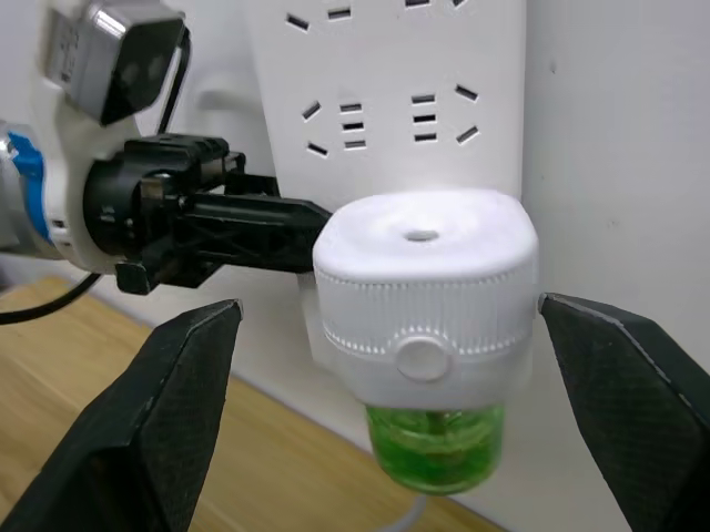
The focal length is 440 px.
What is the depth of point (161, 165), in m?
0.16
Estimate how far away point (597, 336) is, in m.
0.08
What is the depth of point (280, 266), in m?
0.16
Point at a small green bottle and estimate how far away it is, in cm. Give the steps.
Pixel: (437, 453)
Endpoints: (374, 451), (501, 450)
Size in pixels = sqrt((501 - 374)^2 + (451 - 450)^2) = 127 px
Actual size: about 4.0 cm
Depth = focal length * actual size / size in pixels = 440 * 4.0 / 127 = 13.9 cm
